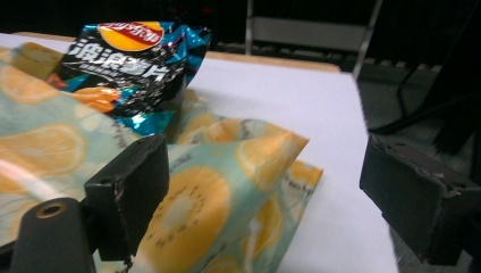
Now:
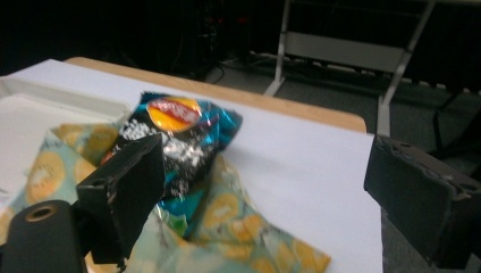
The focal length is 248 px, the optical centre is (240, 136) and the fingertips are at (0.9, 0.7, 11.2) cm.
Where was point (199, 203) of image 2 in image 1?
[170, 121]
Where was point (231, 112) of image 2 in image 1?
[199, 28]
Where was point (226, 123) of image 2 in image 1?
[193, 41]
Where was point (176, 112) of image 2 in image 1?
[134, 32]
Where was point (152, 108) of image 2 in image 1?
[104, 28]
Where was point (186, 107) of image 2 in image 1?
[146, 28]
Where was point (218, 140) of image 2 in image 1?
[185, 60]
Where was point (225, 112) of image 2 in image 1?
[191, 29]
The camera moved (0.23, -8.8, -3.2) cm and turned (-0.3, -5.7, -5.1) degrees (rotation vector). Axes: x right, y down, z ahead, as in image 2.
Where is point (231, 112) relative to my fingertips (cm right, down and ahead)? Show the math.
In image 1: (199, 28)
Lens distortion: small
Corrected for the turn = (199, 28) rotated by (0.3, 5.7, 5.1) degrees = (234, 25)
Disparity in y = 25 − 112 = -87 px
Pixels from centre = 25 − 136 = -111 px
Depth = (focal length × move down − pixels from centre × move ahead) ÷ disparity = (248 × (-8.8) − (-111) × (-3.2)) ÷ (-87) = (-2182.4 − 355.2) ÷ (-87) = -2537.6 ÷ (-87) = 29.2 cm
Right of the camera = (x − centre x) × depth ÷ focal length = (231 − 240) × 29.2 ÷ 248 = -1.1 cm
Down from the camera = (y − centre y) × depth ÷ focal length = (112 − 136) × 29.2 ÷ 248 = -2.8 cm
From the fingertips = (right, down, depth) − fingertips = (-1.1, -2.8, 29.2) − (0.9, 0.7, 11.2) = (-2.0, -3.5, 18.0) cm
Between the fingers? no
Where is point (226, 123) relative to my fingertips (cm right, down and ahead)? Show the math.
In image 1: (193, 41)
Lens distortion: small
Corrected for the turn = (193, 41) rotated by (0.3, 5.7, 5.1) degrees = (227, 38)
Disparity in y = 38 − 123 = -85 px
Pixels from centre = 38 − 136 = -98 px
Depth = (focal length × move down − pixels from centre × move ahead) ÷ disparity = (248 × (-8.8) − (-98) × (-3.2)) ÷ (-85) = (-2182.4 − 313.6) ÷ (-85) = -2496 ÷ (-85) = 29.4 cm
Right of the camera = (x − centre x) × depth ÷ focal length = (226 − 240) × 29.4 ÷ 248 = -1.7 cm
Down from the camera = (y − centre y) × depth ÷ focal length = (123 − 136) × 29.4 ÷ 248 = -1.5 cm
From the fingertips = (right, down, depth) − fingertips = (-1.7, -1.5, 29.4) − (0.9, 0.7, 11.2) = (-2.6, -2.2, 18.2) cm
Between the fingers? no
